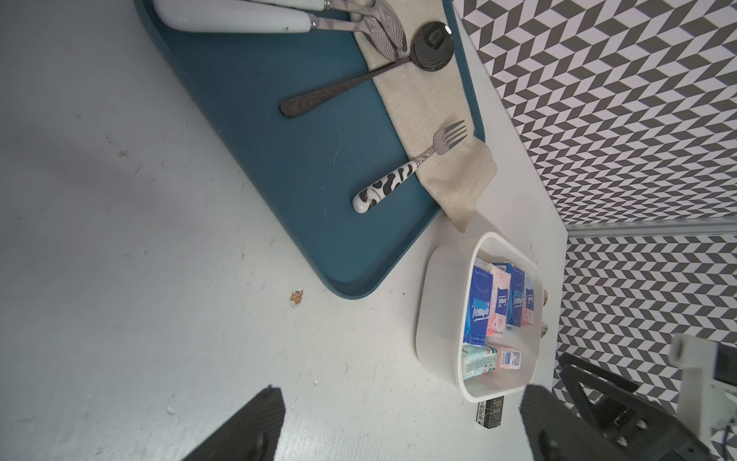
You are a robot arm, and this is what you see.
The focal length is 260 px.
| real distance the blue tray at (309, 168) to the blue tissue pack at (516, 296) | 30 cm |
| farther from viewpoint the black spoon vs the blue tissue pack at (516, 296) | the blue tissue pack |
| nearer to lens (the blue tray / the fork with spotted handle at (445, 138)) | the blue tray |
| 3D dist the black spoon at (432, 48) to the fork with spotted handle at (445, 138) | 9 cm |
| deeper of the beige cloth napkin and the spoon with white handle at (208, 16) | the beige cloth napkin |
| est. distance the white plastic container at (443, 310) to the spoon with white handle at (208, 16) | 27 cm |
